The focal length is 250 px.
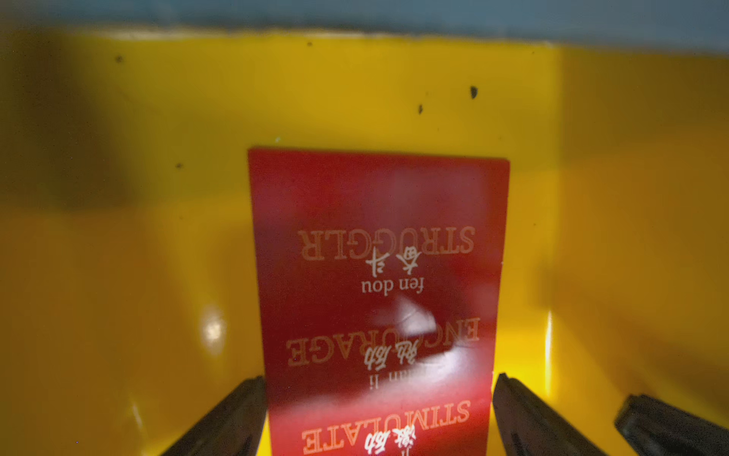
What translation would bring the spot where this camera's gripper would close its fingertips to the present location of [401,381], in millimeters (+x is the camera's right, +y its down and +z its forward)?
(11, 3, 7)

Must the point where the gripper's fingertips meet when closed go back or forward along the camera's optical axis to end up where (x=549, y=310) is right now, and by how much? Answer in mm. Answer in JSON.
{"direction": "forward", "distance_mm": 20}

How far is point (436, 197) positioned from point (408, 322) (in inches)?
1.83

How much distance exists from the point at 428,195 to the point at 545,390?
106mm

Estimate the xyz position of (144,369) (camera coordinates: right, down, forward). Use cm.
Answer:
(-8.0, 4.3, 8.9)

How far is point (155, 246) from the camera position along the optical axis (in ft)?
0.27

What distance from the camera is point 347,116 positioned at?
0.09 metres

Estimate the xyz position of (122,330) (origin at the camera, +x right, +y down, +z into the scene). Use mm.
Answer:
(-84, 28, 86)

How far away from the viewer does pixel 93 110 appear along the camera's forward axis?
75 millimetres

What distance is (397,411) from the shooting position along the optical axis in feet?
0.34

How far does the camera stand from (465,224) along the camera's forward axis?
99 millimetres

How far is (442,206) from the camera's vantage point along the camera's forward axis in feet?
0.32

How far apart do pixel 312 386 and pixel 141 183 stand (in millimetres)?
86

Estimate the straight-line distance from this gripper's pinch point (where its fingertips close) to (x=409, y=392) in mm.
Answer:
19

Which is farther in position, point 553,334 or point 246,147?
point 553,334

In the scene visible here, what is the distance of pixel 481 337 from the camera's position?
0.11m

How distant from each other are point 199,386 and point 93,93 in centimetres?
9.4

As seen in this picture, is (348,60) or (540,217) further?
(540,217)

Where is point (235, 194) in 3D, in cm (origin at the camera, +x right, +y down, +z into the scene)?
(-4.6, -1.4, 8.5)

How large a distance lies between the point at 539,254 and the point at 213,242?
129 mm

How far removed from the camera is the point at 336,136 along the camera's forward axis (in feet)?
0.29

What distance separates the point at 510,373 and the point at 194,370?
0.431 feet

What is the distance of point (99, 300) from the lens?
0.08 metres

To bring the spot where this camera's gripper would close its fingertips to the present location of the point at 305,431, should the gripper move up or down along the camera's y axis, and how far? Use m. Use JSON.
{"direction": "down", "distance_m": 0.018}

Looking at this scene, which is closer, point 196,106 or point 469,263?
point 196,106
